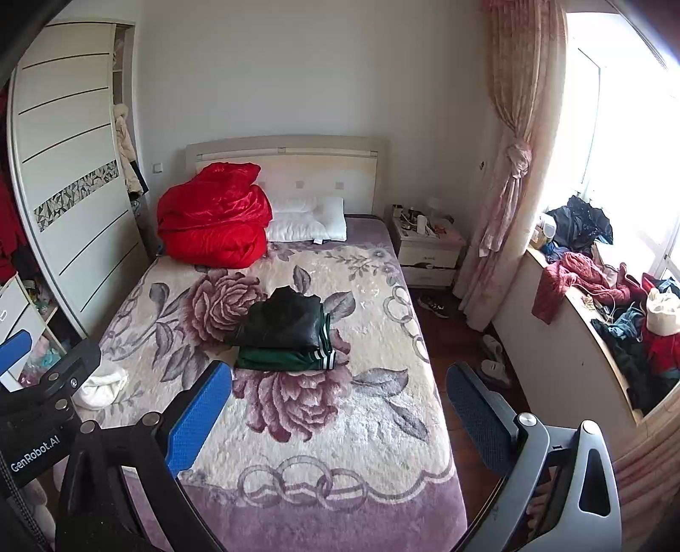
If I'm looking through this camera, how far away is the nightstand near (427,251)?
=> 1.91 m
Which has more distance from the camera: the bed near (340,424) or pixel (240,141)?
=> pixel (240,141)
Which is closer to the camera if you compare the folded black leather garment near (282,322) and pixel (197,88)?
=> the folded black leather garment near (282,322)
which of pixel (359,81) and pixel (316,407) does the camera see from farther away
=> pixel (359,81)
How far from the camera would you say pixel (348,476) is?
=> 0.68 m
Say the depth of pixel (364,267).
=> 1.55 m
